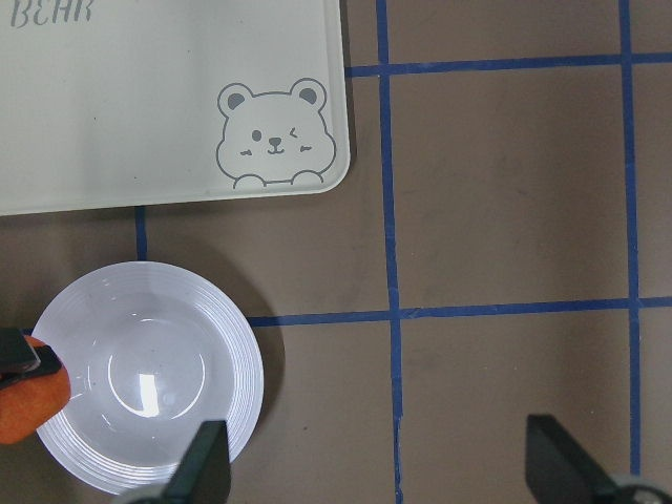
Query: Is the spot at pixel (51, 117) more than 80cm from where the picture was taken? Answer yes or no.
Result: no
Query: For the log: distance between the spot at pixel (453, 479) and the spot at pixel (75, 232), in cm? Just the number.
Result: 44.8
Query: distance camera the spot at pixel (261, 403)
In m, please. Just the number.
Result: 0.482
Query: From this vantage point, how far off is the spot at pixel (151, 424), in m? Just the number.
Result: 0.478
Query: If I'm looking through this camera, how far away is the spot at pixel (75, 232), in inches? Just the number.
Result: 18.7
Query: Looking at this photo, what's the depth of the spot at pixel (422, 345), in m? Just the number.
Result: 0.481
